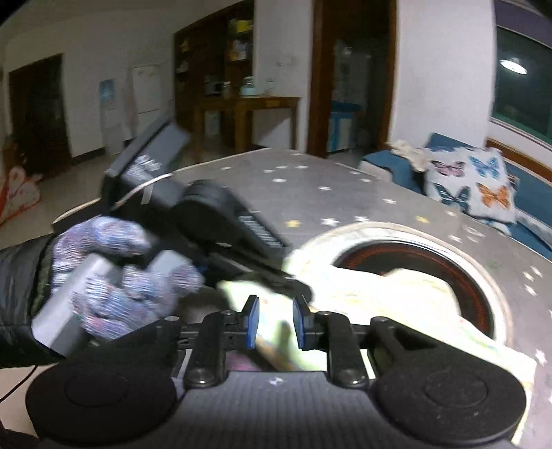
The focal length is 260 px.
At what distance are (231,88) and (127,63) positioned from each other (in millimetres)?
2542

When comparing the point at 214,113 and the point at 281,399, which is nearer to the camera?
the point at 281,399

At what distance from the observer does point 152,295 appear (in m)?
0.138

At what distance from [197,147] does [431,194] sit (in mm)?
2365

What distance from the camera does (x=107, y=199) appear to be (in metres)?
0.140

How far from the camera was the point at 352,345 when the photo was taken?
7.1 centimetres

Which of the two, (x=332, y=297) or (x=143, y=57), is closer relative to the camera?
(x=332, y=297)

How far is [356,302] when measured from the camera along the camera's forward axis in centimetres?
24.1

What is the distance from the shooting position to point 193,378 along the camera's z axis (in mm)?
53

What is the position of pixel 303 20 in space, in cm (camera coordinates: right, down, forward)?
(26.8, -211.1, 180.4)

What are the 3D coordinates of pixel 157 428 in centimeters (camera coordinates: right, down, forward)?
(-2.4, 3.8, 3.7)

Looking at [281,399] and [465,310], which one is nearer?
[281,399]

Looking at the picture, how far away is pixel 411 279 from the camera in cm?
28.9

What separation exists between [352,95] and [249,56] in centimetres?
183.7

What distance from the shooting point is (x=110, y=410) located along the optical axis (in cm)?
3.7

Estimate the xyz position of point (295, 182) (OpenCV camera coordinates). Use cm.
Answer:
(4.1, -12.2, 54.3)

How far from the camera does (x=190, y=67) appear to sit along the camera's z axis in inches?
137.06

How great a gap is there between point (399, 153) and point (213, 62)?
3.793 m

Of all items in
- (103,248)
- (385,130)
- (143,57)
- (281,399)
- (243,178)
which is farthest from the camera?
(143,57)

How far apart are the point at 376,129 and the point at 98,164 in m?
4.349

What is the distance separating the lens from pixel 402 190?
0.546 meters

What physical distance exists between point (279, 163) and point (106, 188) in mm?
553

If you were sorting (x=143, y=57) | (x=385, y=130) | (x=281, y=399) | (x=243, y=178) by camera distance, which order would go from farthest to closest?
1. (x=143, y=57)
2. (x=385, y=130)
3. (x=243, y=178)
4. (x=281, y=399)
